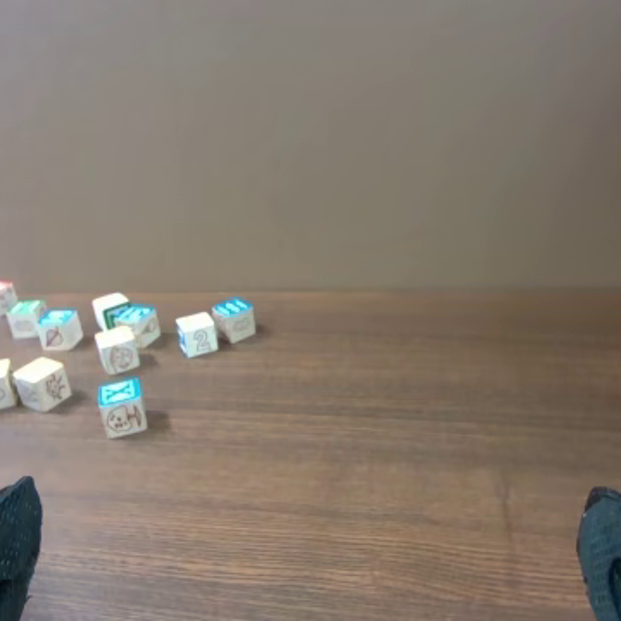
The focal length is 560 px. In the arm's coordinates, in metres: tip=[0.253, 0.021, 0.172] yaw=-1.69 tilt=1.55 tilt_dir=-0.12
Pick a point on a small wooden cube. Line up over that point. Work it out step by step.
Small wooden cube: at (42, 380)
Where the gripper would land: below the image
Gap right in the image ≈ -0.227 m
Gap up in the image ≈ 0.306 m
Image right, in the arm's axes = (cos(yaw), sin(yaw)) = (cos(-1.69), sin(-1.69)) = (-0.119, -0.993)
Image up, in the arm's axes = (-sin(yaw), cos(yaw)) = (0.993, -0.119)
Move = gap right × image right + gap up × image up = -0.227 × (-0.119, -0.993) + 0.306 × (0.993, -0.119) = (0.331, 0.189) m
New position = tip + move = (0.253, 0.021) + (0.331, 0.189) = (0.584, 0.210) m
Length of the move = √(0.331² + 0.189²) = 0.381 m
Lined up to begin with (within 0.02 m)? 0.381 ≥ 0.02, so no
